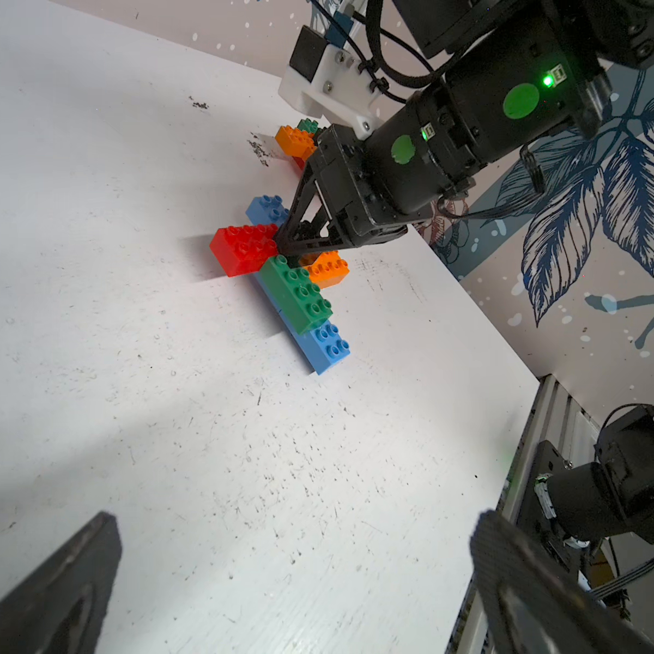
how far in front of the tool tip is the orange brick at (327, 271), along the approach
276 mm or so.
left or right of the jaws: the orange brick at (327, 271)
My answer: right.
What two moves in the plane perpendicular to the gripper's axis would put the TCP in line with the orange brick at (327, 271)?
It's 32 mm right and 34 mm down in the gripper's frame.
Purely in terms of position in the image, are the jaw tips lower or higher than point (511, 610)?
The jaw tips are higher in the image.
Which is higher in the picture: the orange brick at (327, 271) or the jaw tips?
In the picture, the orange brick at (327, 271) appears higher than the jaw tips.
